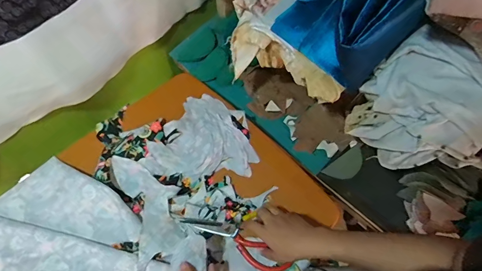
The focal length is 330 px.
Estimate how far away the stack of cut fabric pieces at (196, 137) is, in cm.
68.3
